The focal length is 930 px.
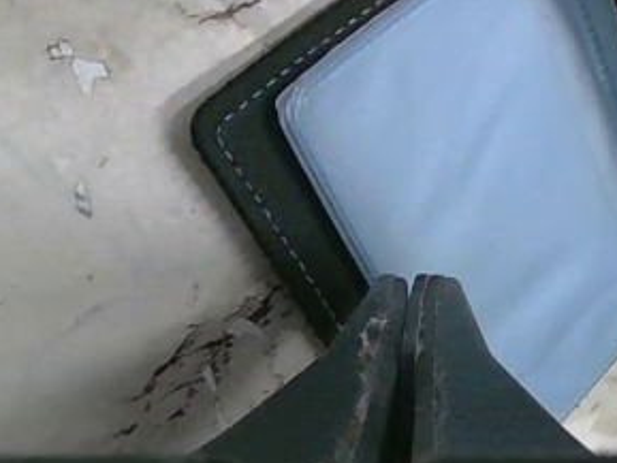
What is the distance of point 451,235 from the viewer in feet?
0.542

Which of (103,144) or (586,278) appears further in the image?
(586,278)

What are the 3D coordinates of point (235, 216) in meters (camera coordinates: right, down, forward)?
(-0.011, -0.003, 0.154)

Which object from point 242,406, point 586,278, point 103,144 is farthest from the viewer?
point 586,278

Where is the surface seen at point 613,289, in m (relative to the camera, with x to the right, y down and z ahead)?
(0.065, 0.012, 0.191)

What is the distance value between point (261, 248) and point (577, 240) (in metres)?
0.068

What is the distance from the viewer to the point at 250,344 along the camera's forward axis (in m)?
0.160

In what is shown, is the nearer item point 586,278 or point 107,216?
point 107,216

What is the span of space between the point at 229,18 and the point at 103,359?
5.6 cm

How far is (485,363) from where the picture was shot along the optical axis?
0.102 metres

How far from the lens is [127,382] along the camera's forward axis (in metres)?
0.151

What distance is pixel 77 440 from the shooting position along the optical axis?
14.9cm

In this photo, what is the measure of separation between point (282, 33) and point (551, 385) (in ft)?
0.295

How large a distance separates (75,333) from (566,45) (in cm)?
10.0

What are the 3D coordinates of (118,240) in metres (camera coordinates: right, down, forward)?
(-0.028, 0.001, 0.145)

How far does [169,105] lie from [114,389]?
0.045 meters

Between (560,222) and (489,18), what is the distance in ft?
0.145

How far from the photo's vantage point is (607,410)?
21.2cm

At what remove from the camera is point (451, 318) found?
0.118m

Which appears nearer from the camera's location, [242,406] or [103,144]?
[103,144]

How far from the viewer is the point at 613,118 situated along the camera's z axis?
0.592ft

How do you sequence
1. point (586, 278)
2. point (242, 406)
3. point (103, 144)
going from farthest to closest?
point (586, 278), point (242, 406), point (103, 144)

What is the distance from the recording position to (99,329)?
0.147 meters
